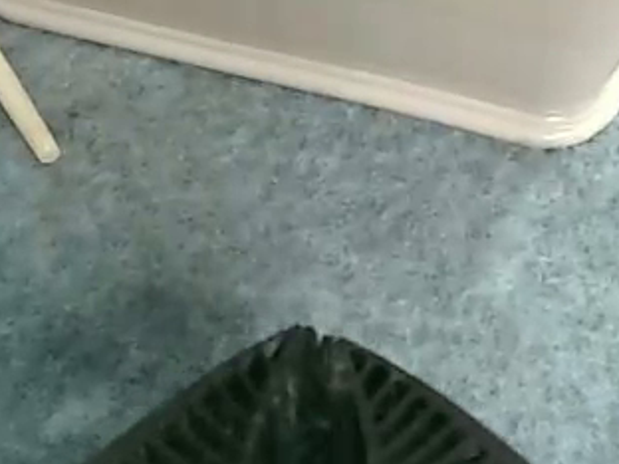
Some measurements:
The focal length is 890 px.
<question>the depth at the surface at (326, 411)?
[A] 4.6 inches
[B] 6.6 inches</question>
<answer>[A] 4.6 inches</answer>
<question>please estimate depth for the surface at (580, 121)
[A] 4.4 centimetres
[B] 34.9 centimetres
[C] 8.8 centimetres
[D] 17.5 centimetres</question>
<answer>[D] 17.5 centimetres</answer>
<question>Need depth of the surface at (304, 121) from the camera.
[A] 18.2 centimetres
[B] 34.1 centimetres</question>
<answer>[A] 18.2 centimetres</answer>
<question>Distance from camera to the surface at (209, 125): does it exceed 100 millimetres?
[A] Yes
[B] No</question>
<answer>[A] Yes</answer>
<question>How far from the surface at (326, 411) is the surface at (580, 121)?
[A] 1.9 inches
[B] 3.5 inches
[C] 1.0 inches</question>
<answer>[B] 3.5 inches</answer>
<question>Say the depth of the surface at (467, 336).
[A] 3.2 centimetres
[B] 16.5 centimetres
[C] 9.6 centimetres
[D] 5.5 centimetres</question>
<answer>[B] 16.5 centimetres</answer>
